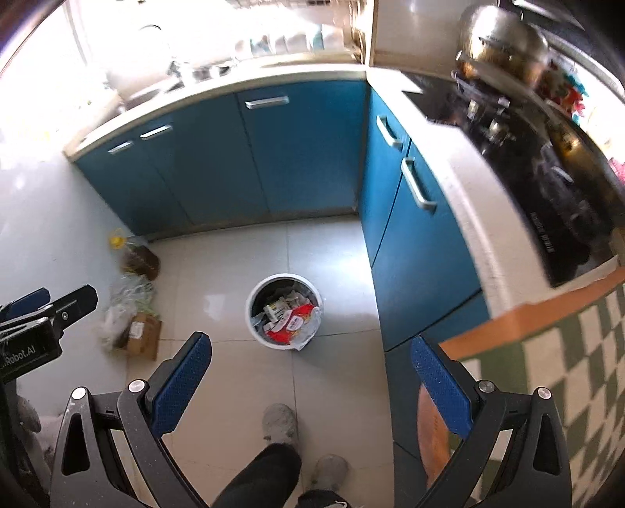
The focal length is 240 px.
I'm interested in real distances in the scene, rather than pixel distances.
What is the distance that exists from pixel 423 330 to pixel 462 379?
1.472ft

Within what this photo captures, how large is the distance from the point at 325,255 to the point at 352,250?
0.407 ft

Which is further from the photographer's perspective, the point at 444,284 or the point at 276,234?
the point at 276,234

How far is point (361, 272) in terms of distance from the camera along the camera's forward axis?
1.012 metres

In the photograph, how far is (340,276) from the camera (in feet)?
3.310

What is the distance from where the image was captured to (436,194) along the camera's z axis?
347 mm

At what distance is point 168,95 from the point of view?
57.0 cm

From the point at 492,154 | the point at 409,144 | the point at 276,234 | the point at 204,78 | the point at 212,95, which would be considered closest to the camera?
the point at 492,154

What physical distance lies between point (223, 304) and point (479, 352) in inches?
37.48

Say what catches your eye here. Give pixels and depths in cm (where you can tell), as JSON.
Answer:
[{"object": "wrapper", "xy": [299, 324], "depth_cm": 74.0}, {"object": "green-and-white checked table", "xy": [566, 371]}, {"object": "dark stovetop", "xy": [547, 176]}, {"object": "bin", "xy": [252, 309], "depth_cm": 74.6}]

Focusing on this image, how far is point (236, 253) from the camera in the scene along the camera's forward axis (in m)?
1.087

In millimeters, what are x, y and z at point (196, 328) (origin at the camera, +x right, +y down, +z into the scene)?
(-498, 285, 924)

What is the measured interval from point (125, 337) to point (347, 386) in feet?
3.067

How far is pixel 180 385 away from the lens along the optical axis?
0.075m

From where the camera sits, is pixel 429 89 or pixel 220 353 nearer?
pixel 429 89

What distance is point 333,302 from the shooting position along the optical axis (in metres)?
0.960

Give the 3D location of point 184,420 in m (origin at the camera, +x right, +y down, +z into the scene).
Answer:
(-0.529, 0.661, 0.732)

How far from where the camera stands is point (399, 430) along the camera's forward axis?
605 mm
